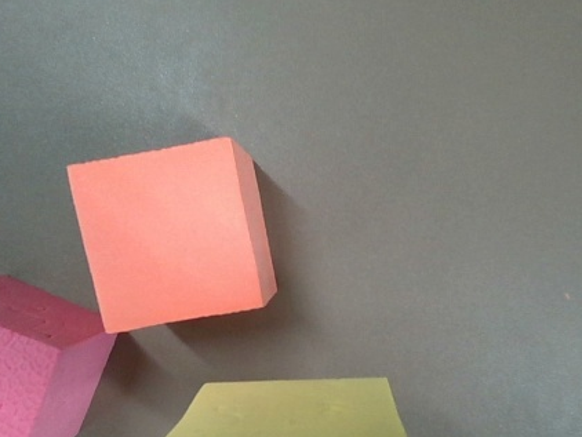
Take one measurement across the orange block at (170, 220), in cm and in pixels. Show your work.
Real size ≈ 6.1 cm
Edges: (157, 150), (189, 319)
Size in the image = sqrt((189 - 157)^2 + (319 - 150)^2) = 172 px
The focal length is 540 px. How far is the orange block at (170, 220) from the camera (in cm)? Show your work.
Depth = focal length * real size / size in the image = 540 * 6.1 / 172 = 19.2 cm
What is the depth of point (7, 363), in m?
0.195
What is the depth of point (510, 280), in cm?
25.2
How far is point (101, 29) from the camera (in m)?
0.242
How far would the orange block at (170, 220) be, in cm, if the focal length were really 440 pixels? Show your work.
Depth = focal length * real size / size in the image = 440 * 6.1 / 172 = 15.6 cm
